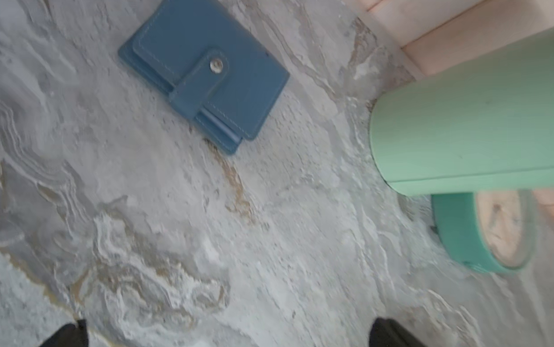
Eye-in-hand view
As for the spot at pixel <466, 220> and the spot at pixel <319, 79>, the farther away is the spot at pixel <466, 220>.
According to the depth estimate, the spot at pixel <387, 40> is 0.34 m from the camera.
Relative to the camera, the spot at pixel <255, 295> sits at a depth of 0.22 m.
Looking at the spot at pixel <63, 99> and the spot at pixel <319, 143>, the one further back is the spot at pixel <319, 143>.
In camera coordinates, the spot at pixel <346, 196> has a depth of 0.28 m.
